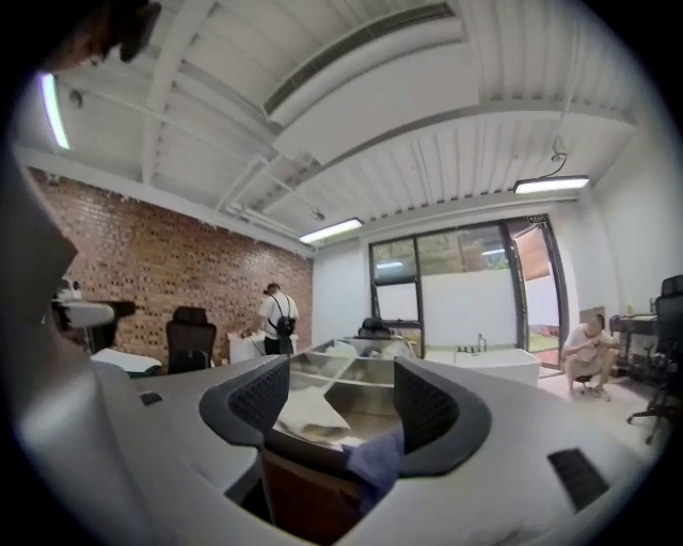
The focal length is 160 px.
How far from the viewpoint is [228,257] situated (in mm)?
2384

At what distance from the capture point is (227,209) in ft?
6.711

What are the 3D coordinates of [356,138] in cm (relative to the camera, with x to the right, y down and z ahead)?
(11.3, -111.9, 111.0)

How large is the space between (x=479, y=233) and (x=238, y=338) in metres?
4.521

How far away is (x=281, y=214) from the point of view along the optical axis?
2795 mm

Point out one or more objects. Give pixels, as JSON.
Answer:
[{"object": "white cloth", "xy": [311, 411]}]

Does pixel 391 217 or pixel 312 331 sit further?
pixel 312 331

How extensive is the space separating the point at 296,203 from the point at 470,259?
3.185 metres

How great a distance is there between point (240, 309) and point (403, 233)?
3.390m

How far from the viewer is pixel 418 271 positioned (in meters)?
2.917

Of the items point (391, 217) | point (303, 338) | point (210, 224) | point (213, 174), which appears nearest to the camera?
point (213, 174)

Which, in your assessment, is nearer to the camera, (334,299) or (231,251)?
(231,251)

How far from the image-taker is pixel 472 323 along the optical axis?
2.236 metres

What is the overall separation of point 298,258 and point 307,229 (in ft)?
2.406

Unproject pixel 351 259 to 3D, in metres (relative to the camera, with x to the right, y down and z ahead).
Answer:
(0.188, -0.287, 3.616)

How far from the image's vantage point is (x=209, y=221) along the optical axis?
208.5cm

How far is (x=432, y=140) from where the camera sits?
1342mm

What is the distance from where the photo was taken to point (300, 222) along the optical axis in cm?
311.4
